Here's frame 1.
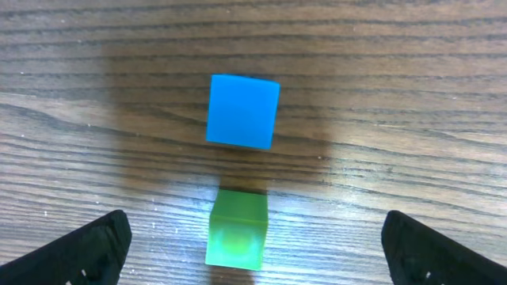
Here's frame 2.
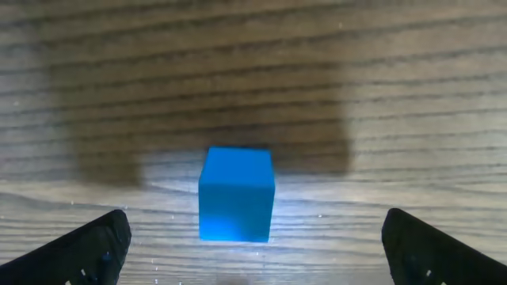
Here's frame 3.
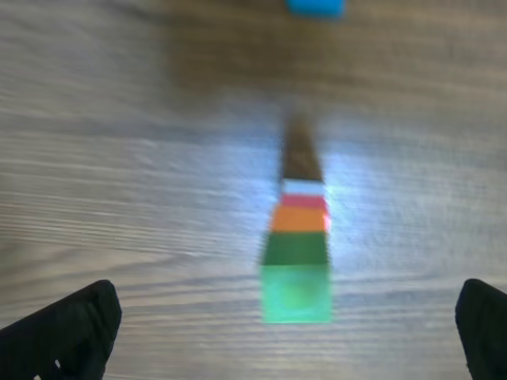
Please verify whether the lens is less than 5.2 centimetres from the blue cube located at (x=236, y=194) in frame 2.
Nope.
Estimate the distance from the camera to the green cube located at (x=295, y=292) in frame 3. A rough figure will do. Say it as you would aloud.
Twelve centimetres.
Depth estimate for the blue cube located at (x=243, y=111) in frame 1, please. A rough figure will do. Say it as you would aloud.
Ten centimetres.
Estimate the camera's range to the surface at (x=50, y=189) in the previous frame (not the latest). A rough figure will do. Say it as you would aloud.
Twelve centimetres.
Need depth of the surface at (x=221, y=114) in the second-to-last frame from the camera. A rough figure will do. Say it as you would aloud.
Ten centimetres.
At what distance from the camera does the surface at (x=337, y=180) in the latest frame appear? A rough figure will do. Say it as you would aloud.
Twenty-one centimetres.
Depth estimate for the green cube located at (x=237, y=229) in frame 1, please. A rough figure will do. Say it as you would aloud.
Eleven centimetres.
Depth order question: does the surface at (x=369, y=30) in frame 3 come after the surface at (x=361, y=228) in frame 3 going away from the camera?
Nope.
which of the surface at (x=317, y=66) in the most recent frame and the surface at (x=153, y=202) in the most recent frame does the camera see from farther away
The surface at (x=153, y=202) in the most recent frame.
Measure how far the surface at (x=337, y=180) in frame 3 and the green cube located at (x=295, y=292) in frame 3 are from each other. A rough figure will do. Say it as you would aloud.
Eleven centimetres.
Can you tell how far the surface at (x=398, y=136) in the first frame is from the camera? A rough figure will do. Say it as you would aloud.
Thirteen centimetres.
